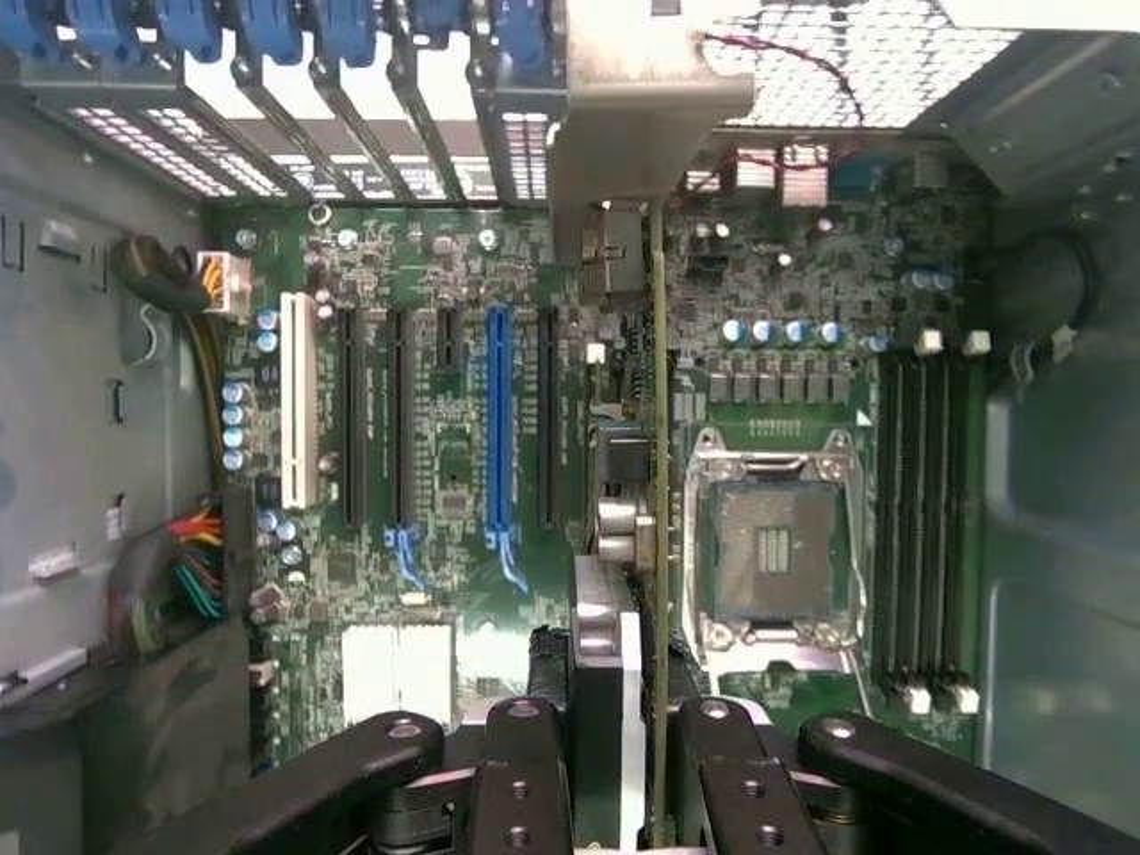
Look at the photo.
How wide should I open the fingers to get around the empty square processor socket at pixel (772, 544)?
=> 7.6 centimetres
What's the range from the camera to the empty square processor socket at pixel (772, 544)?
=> 29.5 centimetres
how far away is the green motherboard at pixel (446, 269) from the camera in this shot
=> 29.0 centimetres
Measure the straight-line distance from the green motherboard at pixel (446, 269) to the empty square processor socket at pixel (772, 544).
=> 17.8 centimetres
